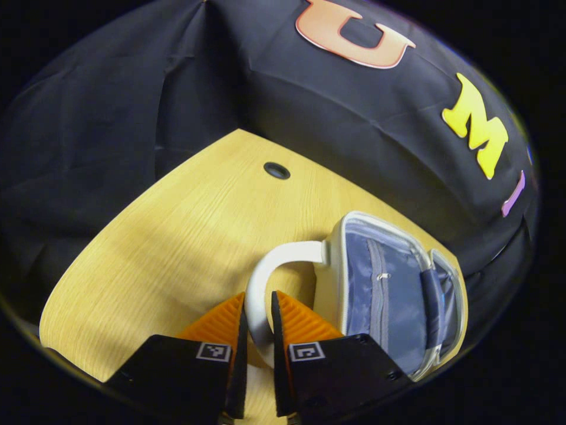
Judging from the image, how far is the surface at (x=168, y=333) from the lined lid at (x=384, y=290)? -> They're about 220 millimeters apart.
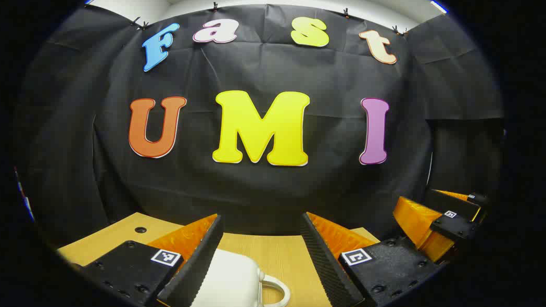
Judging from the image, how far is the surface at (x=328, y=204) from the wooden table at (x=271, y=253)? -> They're about 314 millimeters apart.
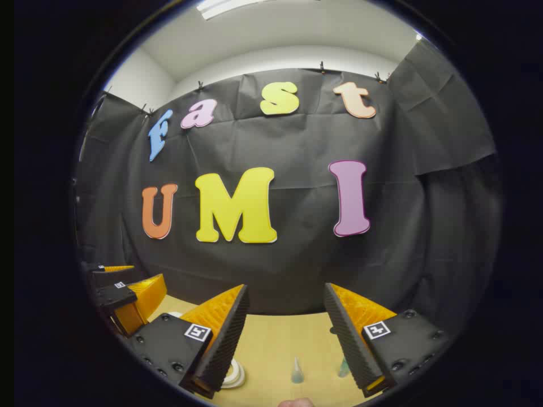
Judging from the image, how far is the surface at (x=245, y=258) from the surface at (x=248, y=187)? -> They're about 318 millimeters apart.
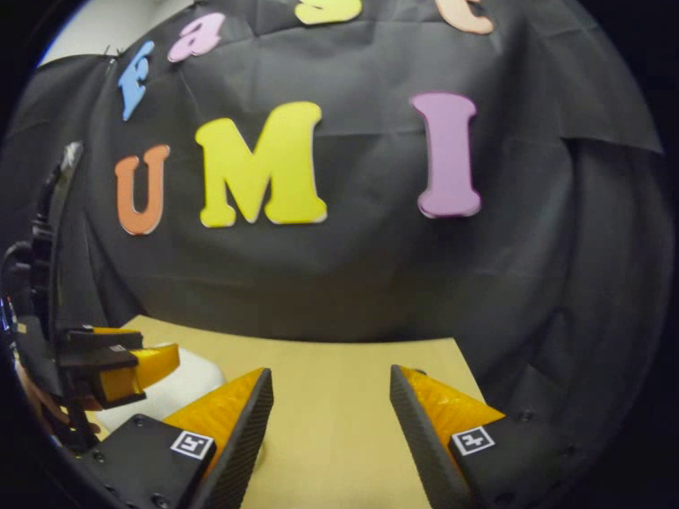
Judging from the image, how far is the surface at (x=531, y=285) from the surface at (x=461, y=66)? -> They're about 699 millimeters apart.
